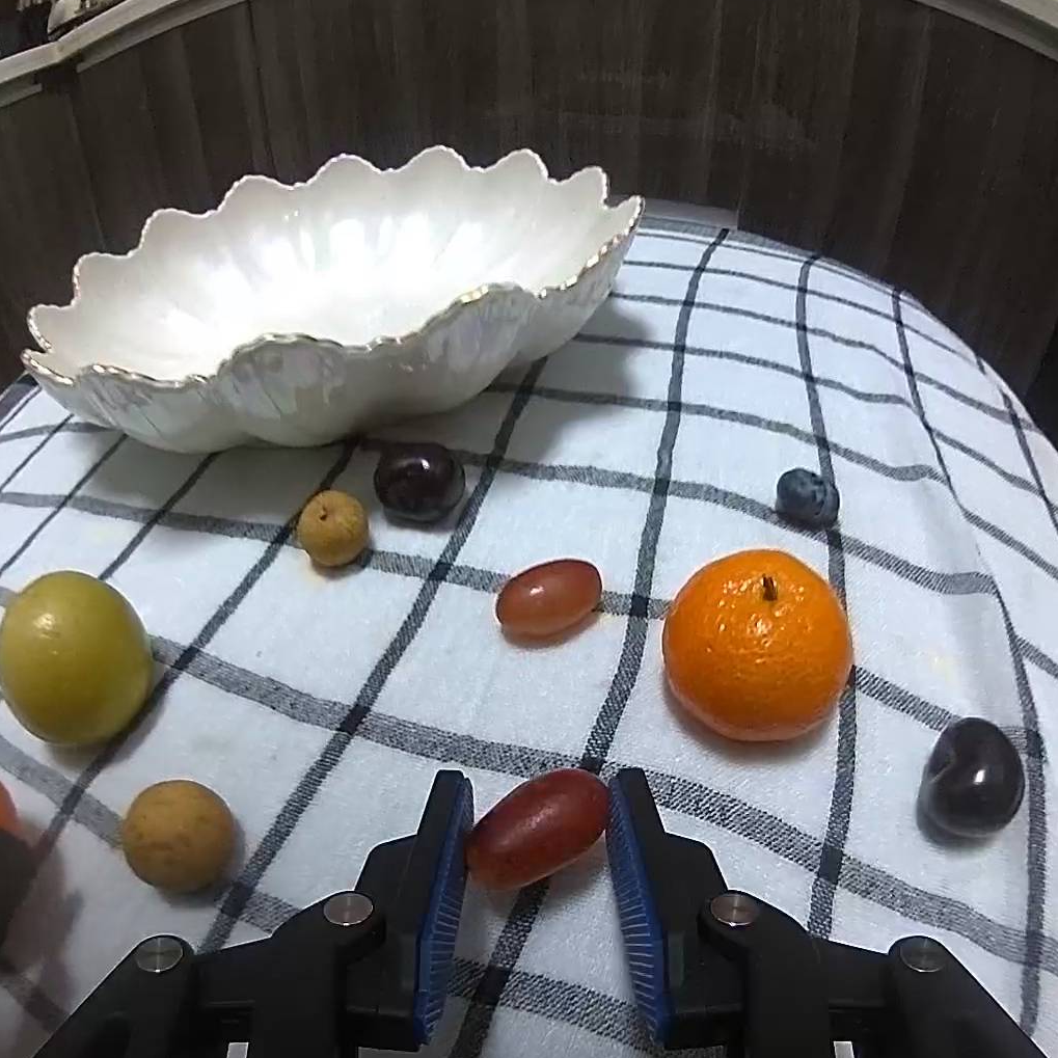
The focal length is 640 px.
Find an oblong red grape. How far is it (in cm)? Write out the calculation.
Location: (538, 828)
Edges: (516, 787), (558, 871)
Size in the image = sqrt((558 - 516)^2 + (871 - 787)^2) = 94 px
Actual size ≈ 1.8 cm
Distance = focal length * actual size / size in the image = 640 * 1.8 / 94 = 12.3 cm
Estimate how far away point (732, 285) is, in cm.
32.1
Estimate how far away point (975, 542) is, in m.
0.175
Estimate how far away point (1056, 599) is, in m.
0.168
